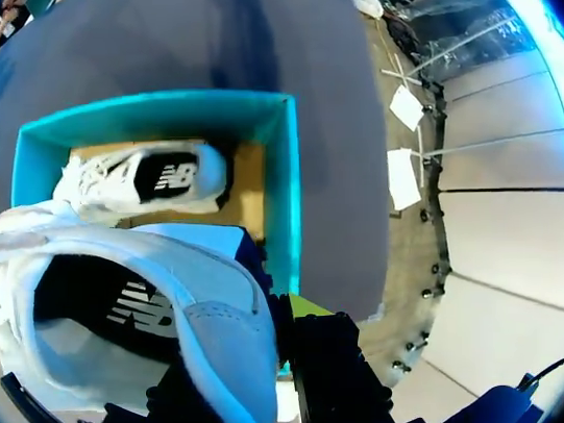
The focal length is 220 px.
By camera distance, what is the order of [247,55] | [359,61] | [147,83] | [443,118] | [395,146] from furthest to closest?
1. [443,118]
2. [395,146]
3. [359,61]
4. [247,55]
5. [147,83]

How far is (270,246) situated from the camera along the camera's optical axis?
11.16 inches

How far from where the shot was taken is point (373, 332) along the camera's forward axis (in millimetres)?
1320

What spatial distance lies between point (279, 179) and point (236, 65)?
245 mm

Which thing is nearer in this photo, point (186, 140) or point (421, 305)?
point (186, 140)

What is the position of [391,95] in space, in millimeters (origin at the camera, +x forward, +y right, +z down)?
(1280, 795, -824)

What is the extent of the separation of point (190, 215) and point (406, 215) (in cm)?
142.2

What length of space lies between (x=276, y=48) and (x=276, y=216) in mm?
318

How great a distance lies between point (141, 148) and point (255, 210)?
184 mm

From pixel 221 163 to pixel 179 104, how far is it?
77 millimetres

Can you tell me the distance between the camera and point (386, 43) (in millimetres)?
1280

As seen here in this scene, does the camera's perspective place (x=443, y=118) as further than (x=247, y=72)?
Yes

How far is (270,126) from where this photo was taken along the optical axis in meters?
0.256

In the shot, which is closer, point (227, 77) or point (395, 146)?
point (227, 77)

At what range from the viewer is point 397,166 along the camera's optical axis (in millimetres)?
1281

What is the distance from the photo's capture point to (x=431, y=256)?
141.8cm

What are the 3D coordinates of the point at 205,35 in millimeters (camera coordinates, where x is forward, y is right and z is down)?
(296, -137, -329)

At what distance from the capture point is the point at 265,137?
0.970ft

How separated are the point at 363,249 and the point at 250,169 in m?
0.240

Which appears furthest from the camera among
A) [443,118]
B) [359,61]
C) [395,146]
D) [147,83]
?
[443,118]

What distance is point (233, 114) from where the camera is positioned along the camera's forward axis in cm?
21.9

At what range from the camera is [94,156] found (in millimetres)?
256

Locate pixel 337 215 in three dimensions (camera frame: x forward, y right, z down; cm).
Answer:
(36.1, 9.2, 0.6)
